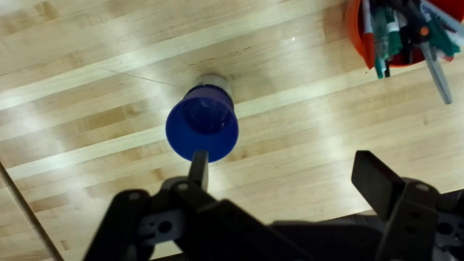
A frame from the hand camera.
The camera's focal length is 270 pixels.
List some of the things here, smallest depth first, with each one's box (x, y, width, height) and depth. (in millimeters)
green marker: [422, 11, 33, 46]; 335 mm
scissors: [383, 0, 69, 104]; 337 mm
red marker: [435, 49, 19, 13]; 338 mm
green marker: [375, 55, 9, 24]; 342 mm
red marker: [362, 0, 13, 70]; 343 mm
green marker: [374, 7, 15, 52]; 348 mm
green marker: [385, 7, 18, 50]; 351 mm
blue plastic cup: [166, 75, 73, 87]; 410 mm

